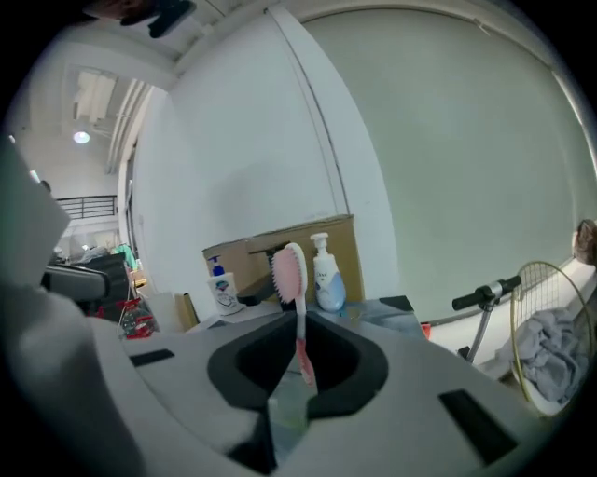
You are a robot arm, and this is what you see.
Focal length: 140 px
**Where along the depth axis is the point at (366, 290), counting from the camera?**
~32.0 cm.

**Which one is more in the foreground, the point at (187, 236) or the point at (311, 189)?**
The point at (311, 189).

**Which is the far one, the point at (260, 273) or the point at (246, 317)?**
The point at (260, 273).

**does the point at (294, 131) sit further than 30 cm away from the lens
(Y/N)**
Y.

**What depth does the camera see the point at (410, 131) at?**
~34.4 cm.

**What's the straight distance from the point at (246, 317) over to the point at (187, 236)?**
~57.4 cm.

